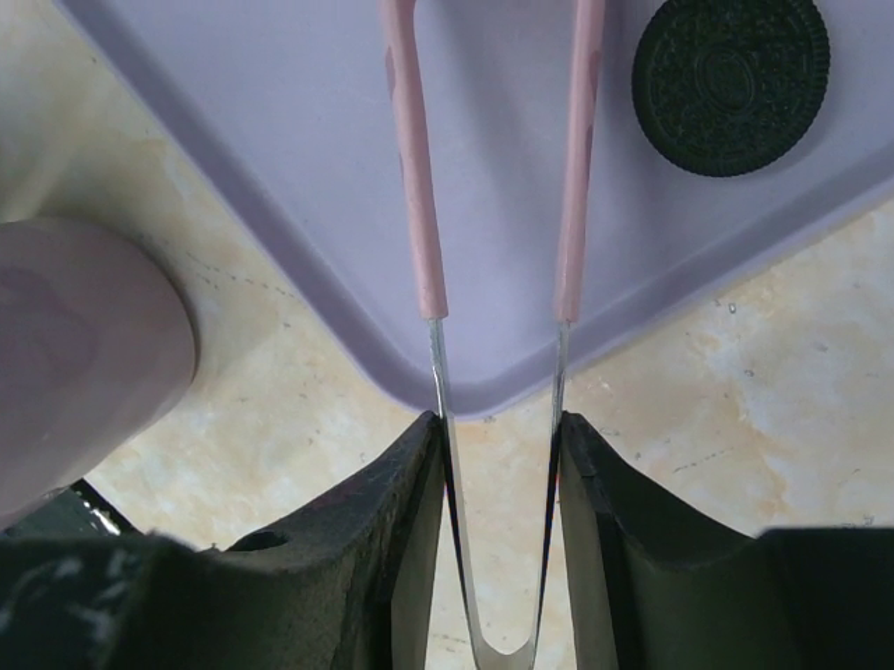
Which edge of the image, left or right, is the black round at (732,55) closer to than the gripper is?
[A] right
[B] left
A
If this image were rotated 180 degrees, which side of the gripper would the black round be on, right or left?
[A] right
[B] left
B
